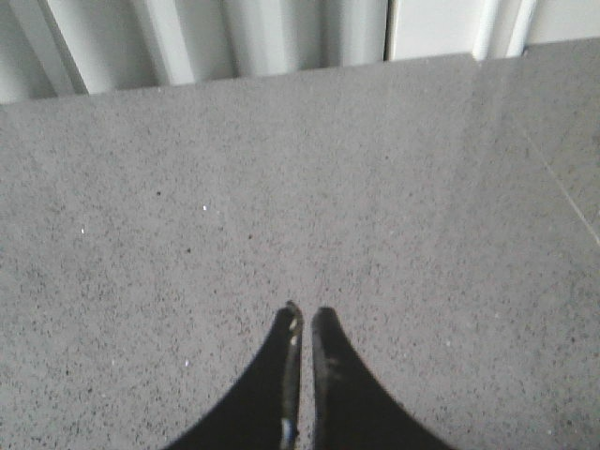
Q: distance camera pixel (110, 246)
A rough figure will do. Don't use digits.
A: Forty-five centimetres
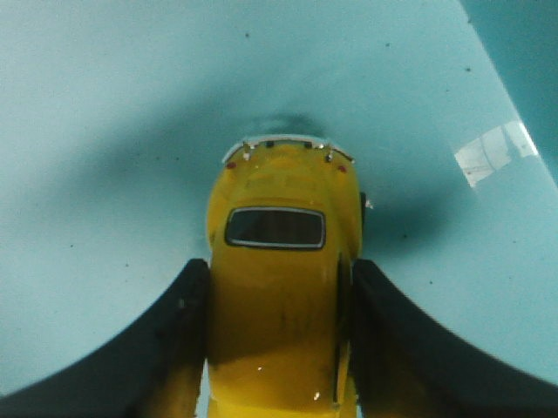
Q: distance camera pixel (28, 280)
A rough figure will do. Don't use digits.
A: Fifteen centimetres
